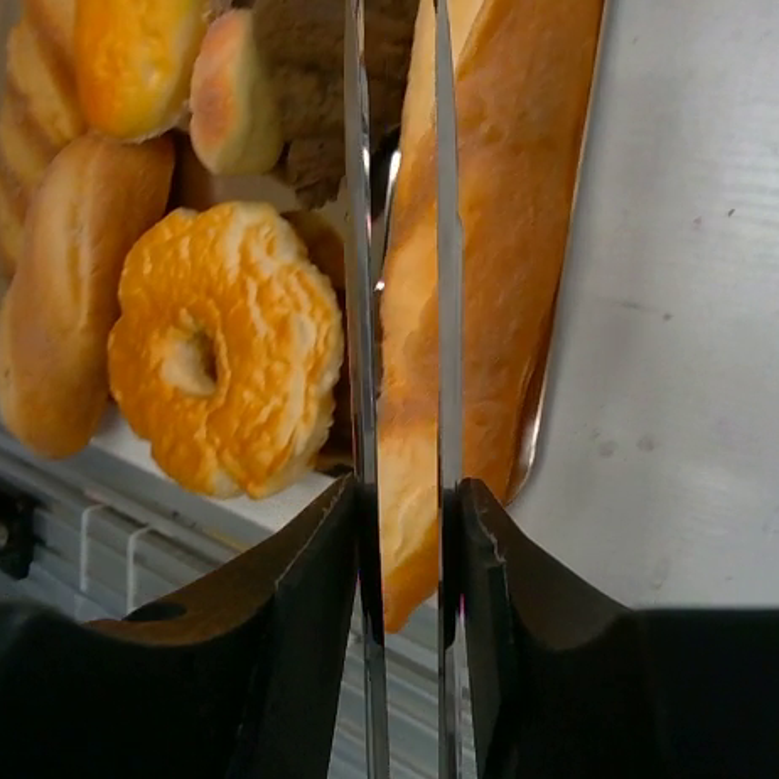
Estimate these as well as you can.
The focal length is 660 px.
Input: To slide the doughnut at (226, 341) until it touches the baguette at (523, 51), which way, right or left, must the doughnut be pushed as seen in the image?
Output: Right.
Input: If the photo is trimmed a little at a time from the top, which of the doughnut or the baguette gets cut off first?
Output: The baguette.
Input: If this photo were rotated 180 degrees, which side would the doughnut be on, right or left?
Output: Right.
